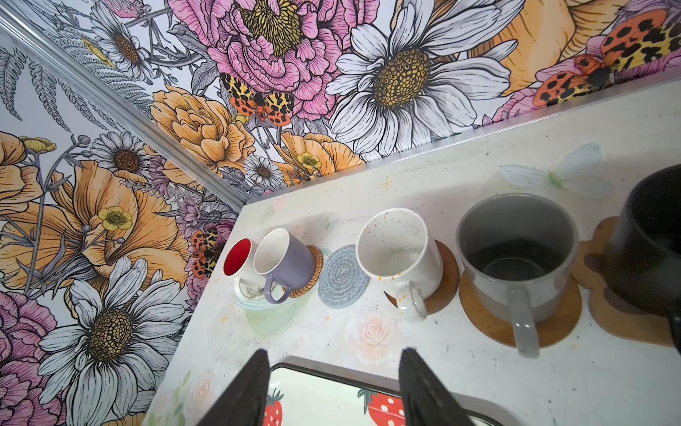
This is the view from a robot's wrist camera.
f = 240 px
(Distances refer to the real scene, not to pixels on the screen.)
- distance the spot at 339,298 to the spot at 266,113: 0.409 m
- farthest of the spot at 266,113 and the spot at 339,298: The spot at 266,113
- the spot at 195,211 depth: 0.744 m
